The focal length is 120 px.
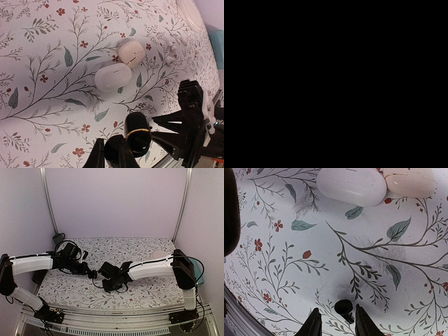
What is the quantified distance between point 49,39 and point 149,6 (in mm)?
269

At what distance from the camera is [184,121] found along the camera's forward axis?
17.1cm

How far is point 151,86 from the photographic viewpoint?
0.247 m

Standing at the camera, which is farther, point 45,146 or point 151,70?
point 151,70

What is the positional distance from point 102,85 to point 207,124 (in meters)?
0.154

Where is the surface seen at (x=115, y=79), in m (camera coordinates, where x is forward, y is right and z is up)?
(0.185, 0.006, 0.004)

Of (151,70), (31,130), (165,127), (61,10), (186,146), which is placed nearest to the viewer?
(186,146)

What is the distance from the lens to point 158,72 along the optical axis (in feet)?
0.850

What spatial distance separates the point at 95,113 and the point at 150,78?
0.448ft

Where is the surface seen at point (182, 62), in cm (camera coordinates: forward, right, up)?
(30.9, 21.1, 5.9)

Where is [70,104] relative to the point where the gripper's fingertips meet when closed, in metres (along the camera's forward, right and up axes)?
(0.083, -0.064, 0.017)

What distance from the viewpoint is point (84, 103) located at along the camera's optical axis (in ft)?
0.613

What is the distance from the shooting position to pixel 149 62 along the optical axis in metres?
0.250

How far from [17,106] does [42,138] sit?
6.2 centimetres

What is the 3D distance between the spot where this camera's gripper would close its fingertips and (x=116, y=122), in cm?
11.5

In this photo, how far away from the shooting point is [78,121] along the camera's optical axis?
0.180 metres

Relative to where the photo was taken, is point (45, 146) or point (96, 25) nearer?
point (45, 146)

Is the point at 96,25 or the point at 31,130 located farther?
the point at 96,25

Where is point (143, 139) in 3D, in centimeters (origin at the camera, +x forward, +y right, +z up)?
(8.6, 2.6, -4.5)

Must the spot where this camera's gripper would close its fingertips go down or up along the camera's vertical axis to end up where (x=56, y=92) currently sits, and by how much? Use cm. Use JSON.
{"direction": "up", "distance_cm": 3.6}

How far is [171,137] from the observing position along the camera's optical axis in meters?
0.150

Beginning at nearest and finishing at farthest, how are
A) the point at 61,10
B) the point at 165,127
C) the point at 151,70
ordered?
the point at 61,10, the point at 165,127, the point at 151,70

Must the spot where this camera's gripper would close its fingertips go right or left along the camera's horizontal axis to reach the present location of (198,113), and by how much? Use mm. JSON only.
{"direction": "right", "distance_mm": 94}

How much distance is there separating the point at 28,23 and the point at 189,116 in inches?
10.69

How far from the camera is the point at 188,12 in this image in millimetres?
332

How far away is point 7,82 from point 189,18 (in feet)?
1.819

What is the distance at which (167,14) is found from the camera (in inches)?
12.04
